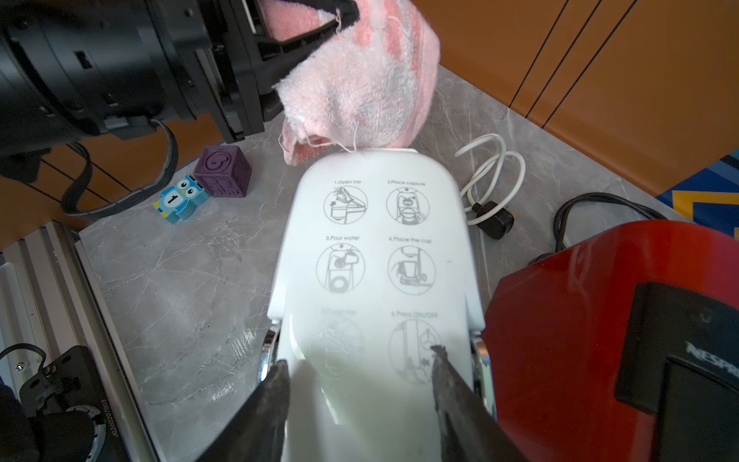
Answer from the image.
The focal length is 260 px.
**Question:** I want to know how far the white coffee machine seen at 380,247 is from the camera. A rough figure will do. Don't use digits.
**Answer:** twelve centimetres

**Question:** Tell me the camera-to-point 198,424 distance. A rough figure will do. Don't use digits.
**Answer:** twenty-nine centimetres

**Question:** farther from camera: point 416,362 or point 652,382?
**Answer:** point 652,382

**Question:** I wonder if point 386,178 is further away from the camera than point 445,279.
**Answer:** yes

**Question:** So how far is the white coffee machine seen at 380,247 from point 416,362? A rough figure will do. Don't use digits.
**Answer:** five centimetres

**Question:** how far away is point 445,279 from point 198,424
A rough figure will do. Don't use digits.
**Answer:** thirty-four centimetres

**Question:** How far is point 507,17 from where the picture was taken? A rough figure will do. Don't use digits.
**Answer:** forty-four centimetres

